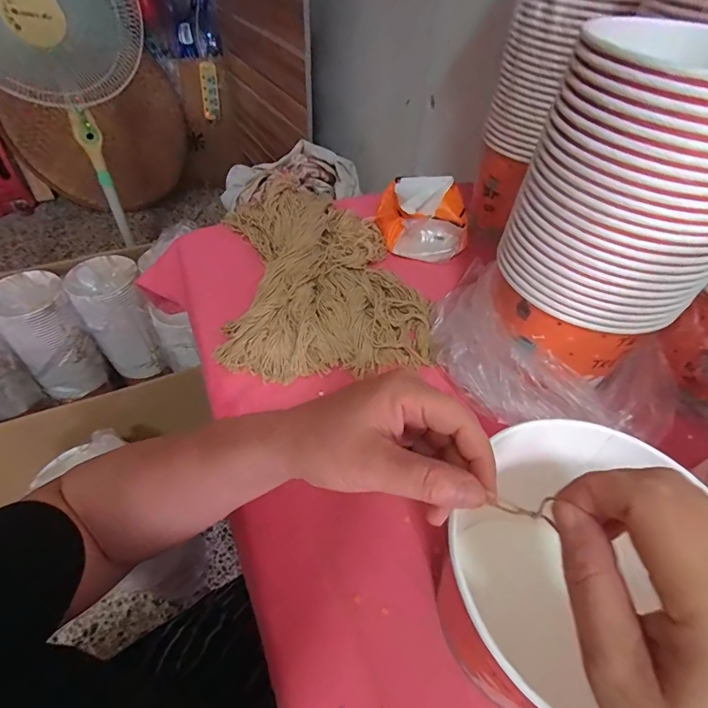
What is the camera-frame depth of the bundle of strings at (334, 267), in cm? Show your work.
Edges: (215, 351), (429, 351)
True span across the line of sight ≈ 27.6 cm
Span in pixels = 429 − 215 = 214 px
Focal length ≈ 420 px
Distance = focal length × true span / span in pixels = 420 × 27.6 / 214 = 54.2 cm
